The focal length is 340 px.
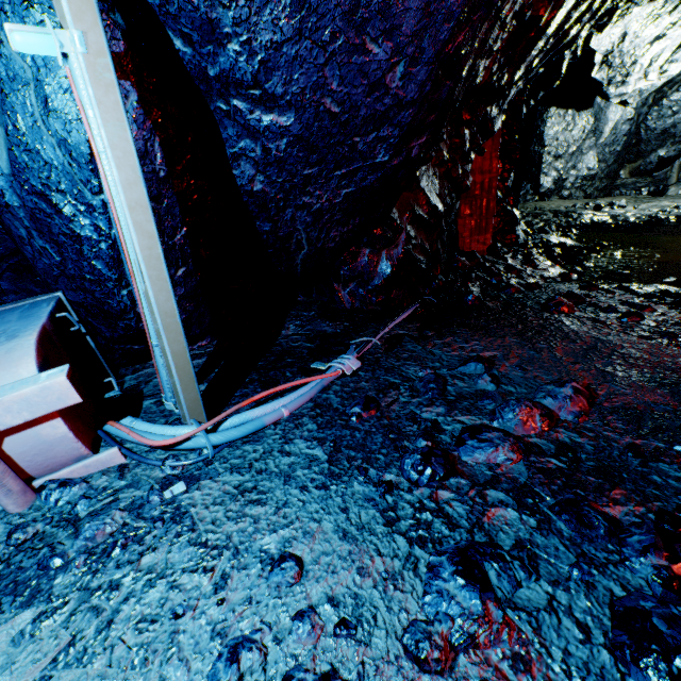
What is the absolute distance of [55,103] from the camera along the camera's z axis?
1.75 metres

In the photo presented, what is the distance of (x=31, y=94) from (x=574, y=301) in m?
4.61

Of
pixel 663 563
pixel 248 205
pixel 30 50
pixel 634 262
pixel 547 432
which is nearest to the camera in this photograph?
pixel 663 563

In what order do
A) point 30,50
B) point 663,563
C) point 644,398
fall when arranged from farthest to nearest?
point 644,398
point 30,50
point 663,563

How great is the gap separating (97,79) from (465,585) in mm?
2344

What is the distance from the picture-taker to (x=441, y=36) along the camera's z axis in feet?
5.93

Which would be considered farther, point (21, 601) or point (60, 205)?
point (60, 205)

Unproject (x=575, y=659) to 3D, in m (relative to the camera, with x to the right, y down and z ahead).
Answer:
(0.70, 0.96, 1.02)

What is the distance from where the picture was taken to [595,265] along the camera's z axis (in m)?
5.53

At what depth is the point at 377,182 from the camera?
105 inches

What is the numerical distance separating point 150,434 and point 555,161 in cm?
1397

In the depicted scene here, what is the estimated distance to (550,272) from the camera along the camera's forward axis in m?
4.97

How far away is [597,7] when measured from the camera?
359 centimetres

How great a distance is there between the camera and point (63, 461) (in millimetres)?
1910

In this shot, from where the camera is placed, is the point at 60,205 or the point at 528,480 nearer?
the point at 528,480

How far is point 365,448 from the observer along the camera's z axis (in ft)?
6.26

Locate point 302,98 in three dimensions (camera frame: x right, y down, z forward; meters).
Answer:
(-0.22, -1.40, 1.97)

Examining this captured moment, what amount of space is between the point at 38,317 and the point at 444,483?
2.56 metres

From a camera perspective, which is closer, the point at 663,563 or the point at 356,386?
the point at 663,563

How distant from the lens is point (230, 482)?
1.77 metres

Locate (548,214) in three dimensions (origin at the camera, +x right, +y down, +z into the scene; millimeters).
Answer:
(5876, -3561, 9617)

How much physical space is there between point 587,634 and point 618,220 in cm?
1112

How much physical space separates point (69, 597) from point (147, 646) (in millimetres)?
435
